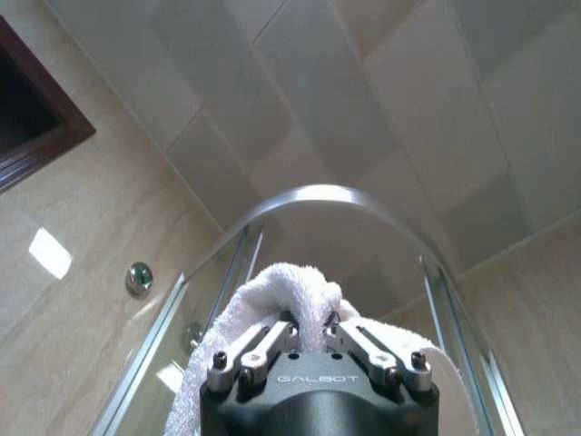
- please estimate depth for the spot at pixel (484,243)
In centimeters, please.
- 128.7 cm
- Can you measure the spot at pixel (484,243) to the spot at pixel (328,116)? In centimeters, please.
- 80.4 cm
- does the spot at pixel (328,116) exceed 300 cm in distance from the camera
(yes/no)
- no
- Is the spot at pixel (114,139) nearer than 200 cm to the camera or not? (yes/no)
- yes
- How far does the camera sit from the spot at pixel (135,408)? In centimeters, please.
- 85.3 cm
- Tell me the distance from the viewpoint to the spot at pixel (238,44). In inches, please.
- 44.5 in
